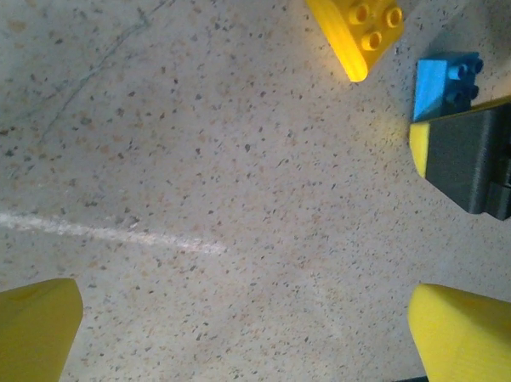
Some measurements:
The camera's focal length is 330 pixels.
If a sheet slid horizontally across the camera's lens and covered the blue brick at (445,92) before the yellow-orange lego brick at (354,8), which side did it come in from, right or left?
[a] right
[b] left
[a]
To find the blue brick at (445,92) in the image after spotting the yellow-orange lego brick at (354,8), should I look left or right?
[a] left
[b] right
[b]
